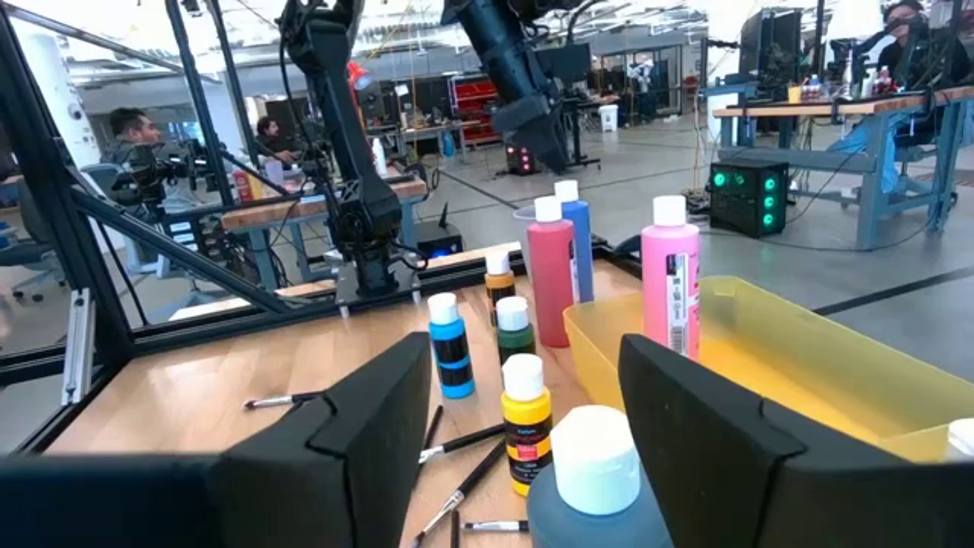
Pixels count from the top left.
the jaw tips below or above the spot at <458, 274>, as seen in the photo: Below.
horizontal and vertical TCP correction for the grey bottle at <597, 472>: Right 2.4 cm, down 5.4 cm.
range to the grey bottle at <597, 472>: 14.9 cm.
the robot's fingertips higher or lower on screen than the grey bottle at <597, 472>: Higher.
